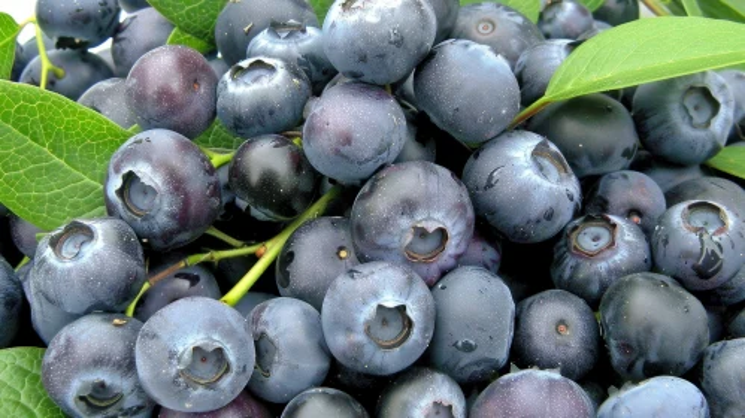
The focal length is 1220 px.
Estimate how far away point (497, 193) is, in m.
0.167
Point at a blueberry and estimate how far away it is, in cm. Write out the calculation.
Position in the image: (414, 218)
Endpoints: (351, 212), (472, 224)
Apparent size = √((472 - 351)² + (224 - 212)²) = 122 px
Actual size ≈ 1.6 cm
Depth = focal length × actual size / apparent size = 1220 × 1.6 / 122 = 16.0 cm
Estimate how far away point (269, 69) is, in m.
0.173
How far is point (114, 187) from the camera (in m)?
0.166
